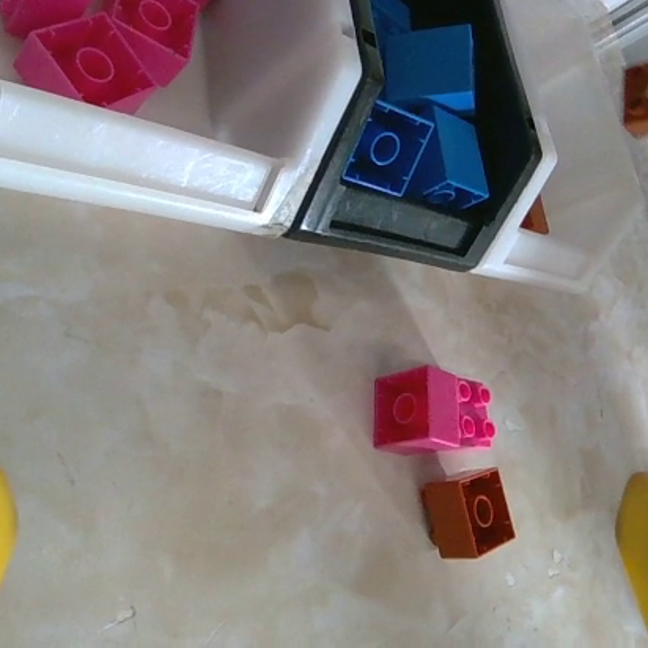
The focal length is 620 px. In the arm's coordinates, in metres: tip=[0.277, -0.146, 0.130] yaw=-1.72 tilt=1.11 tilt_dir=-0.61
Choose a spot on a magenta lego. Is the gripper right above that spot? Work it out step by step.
Magenta lego: pixel (420, 408)
Going straight down, the gripper lands at: (36, 541)
Error right in the image ≈ 0.135 m
Error up in the image ≈ 0.057 m
Image right, in the arm's axes = (cos(yaw), sin(yaw)) = (cos(-1.72), sin(-1.72)) = (-0.149, -0.989)
Image up, in the arm's axes = (-sin(yaw), cos(yaw)) = (0.989, -0.149)
Move = error right * image right + error up * image up = 0.135 * (-0.149, -0.989) + 0.057 * (0.989, -0.149) = (0.036, -0.142) m
Goal = tip + move = (0.277, -0.146) + (0.036, -0.142) = (0.313, -0.288) m
Distance to move = sqrt(0.036^2 + (-0.142)^2) = 0.146 m
Lined up (within 0.02 m)? 0.146 >= 0.02, so no
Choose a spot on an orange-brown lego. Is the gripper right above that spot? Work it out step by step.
Orange-brown lego: pixel (469, 511)
Going straight down, the gripper lands at: (36, 541)
Error right in the image ≈ 0.172 m
Error up in the image ≈ 0.020 m
Image right, in the arm's axes = (cos(yaw), sin(yaw)) = (cos(-1.72), sin(-1.72)) = (-0.149, -0.989)
Image up, in the arm's axes = (-sin(yaw), cos(yaw)) = (0.989, -0.149)
Move = error right * image right + error up * image up = 0.172 * (-0.149, -0.989) + 0.020 * (0.989, -0.149) = (-0.006, -0.173) m
Goal = tip + move = (0.277, -0.146) + (-0.006, -0.173) = (0.271, -0.319) m
Distance to move = sqrt((-0.006)^2 + (-0.173)^2) = 0.173 m
Lined up (within 0.02 m)? 0.173 >= 0.02, so no
